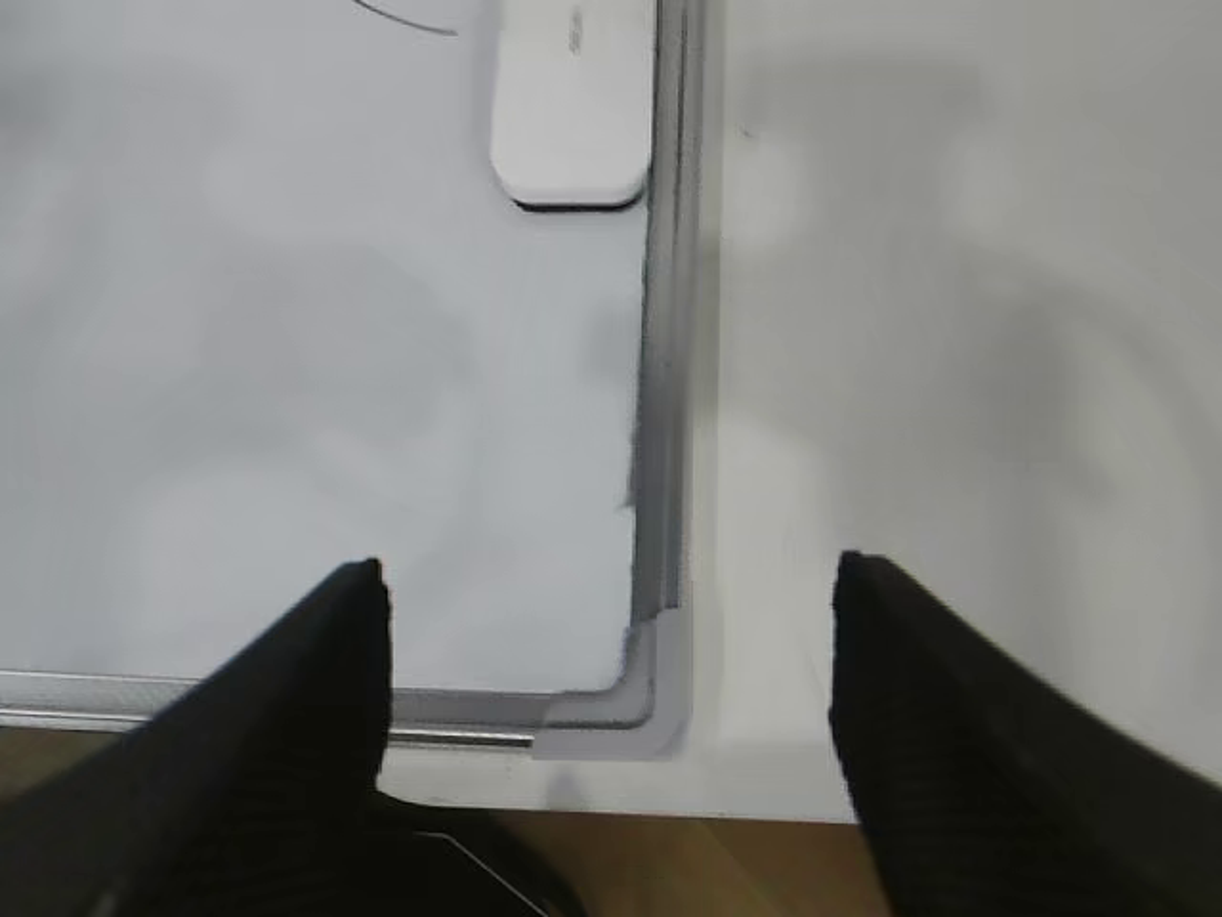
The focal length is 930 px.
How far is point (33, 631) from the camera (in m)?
0.33
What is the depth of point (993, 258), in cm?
38.1
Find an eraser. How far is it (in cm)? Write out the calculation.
Position in the image: (573, 106)
Endpoints: (490, 101), (651, 106)
Apparent size = √((651 - 490)² + (106 - 101)²) = 161 px
True size ≈ 6.3 cm
Depth = focal length · true size / apparent size = 930 · 6.3 / 161 = 36.4 cm
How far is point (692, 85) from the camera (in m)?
0.41
